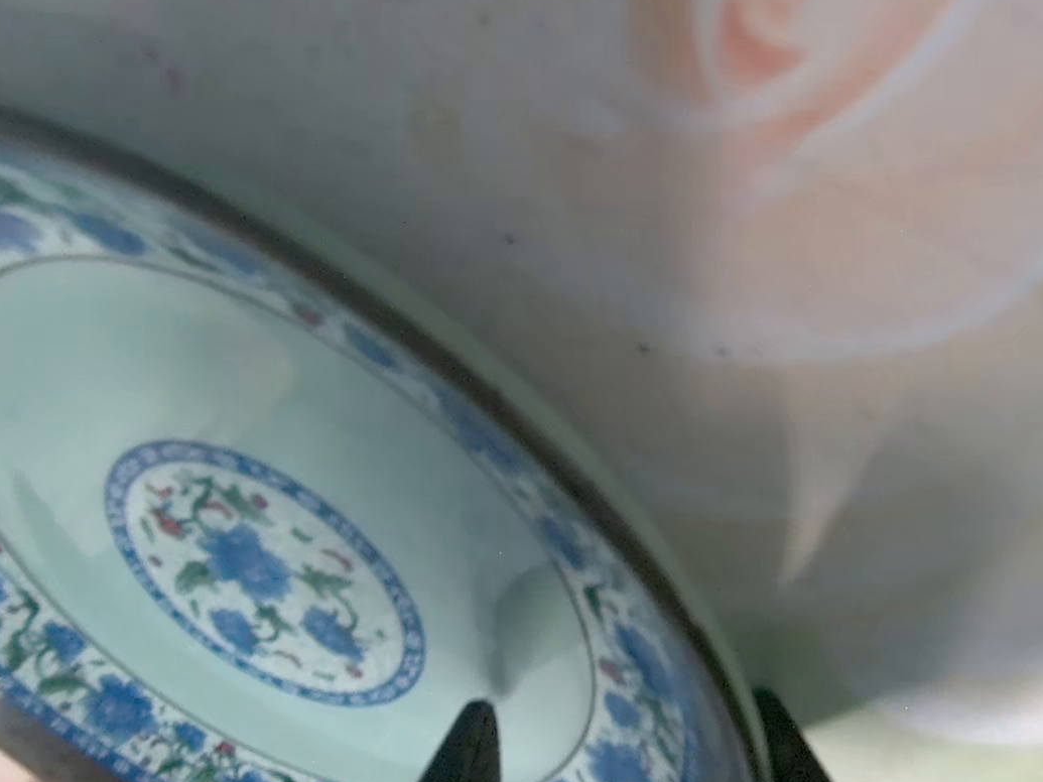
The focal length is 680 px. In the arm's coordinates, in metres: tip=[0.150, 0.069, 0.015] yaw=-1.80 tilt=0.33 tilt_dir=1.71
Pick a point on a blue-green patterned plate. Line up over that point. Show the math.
Blue-green patterned plate: pixel (201, 529)
Where the gripper would land: (603, 735)
Error right in the picture ~ -0.062 m
Error up in the picture ~ 0.017 m
Picture right, in the arm's axes = (cos(yaw), sin(yaw)) = (cos(-1.80), sin(-1.80)) = (-0.227, -0.974)
Picture up, in the arm's axes = (-sin(yaw), cos(yaw)) = (0.974, -0.227)
Move = error right * picture right + error up * picture up = -0.062 * (-0.227, -0.974) + 0.017 * (0.974, -0.227) = (0.031, 0.057) m
Target = tip + move = (0.150, 0.069) + (0.031, 0.057) = (0.181, 0.126) m
Length of the move = sqrt(0.031**2 + 0.057**2) = 0.065 m
Lined up already (within 0.02 m)? 0.065 >= 0.02, so no
